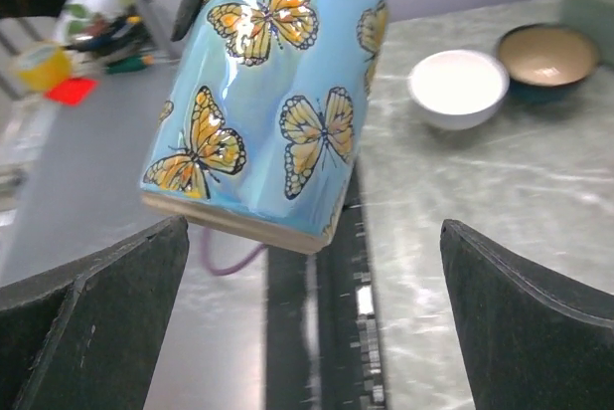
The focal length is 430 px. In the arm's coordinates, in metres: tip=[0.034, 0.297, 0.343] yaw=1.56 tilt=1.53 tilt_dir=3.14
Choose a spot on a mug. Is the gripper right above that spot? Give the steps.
Mug: pixel (248, 165)
Where the gripper would land: (378, 405)
Gap right in the picture ≈ -0.020 m
Gap up in the picture ≈ 0.017 m
Picture right, in the arm's axes = (cos(yaw), sin(yaw)) = (cos(1.56), sin(1.56)) = (0.011, 1.000)
Picture up, in the arm's axes = (-sin(yaw), cos(yaw)) = (-1.000, 0.011)
Move = gap right × picture right + gap up × picture up = -0.020 × (0.011, 1.000) + 0.017 × (-1.000, 0.011) = (-0.017, -0.020) m
Goal = tip + move = (0.034, 0.297) + (-0.017, -0.020) = (0.017, 0.277) m
Length of the move = √((-0.017)² + (-0.020)²) = 0.026 m
Lined up (within 0.02 m)? 0.026 ≥ 0.02, so no
